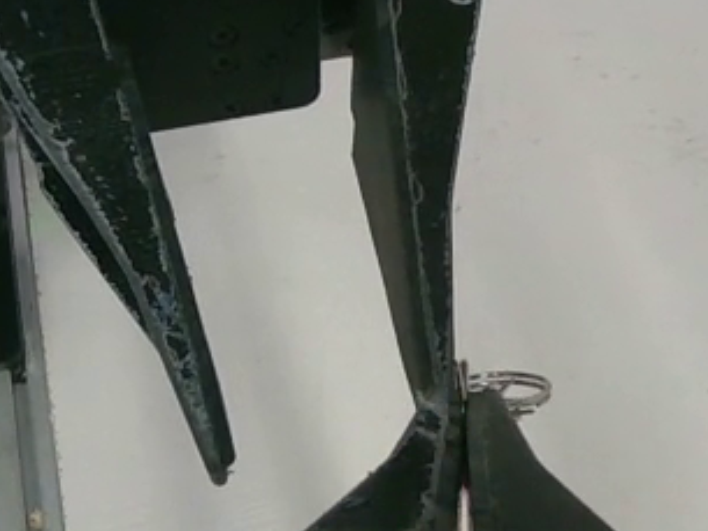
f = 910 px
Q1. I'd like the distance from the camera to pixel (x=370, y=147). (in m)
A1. 0.17 m

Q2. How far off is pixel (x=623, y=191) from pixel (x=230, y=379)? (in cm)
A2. 31 cm

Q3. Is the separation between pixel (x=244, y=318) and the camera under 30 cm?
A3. no

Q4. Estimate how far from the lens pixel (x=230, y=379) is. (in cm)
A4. 55 cm

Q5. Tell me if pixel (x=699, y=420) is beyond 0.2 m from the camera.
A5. yes

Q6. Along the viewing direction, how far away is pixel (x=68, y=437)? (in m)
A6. 0.52 m

